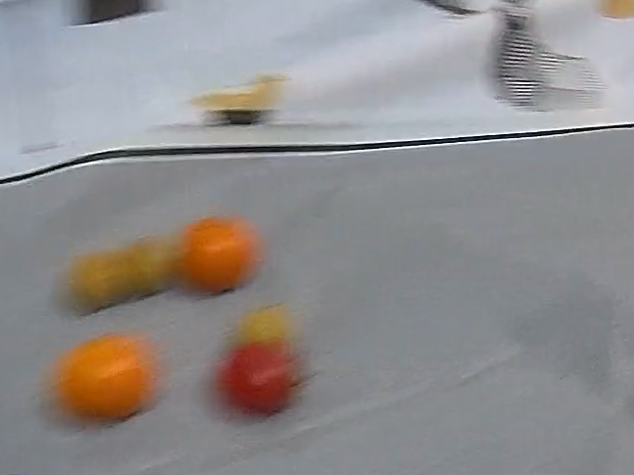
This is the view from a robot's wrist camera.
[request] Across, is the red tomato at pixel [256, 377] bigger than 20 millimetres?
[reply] Yes.
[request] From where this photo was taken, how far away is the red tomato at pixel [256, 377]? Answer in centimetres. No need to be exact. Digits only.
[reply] 29
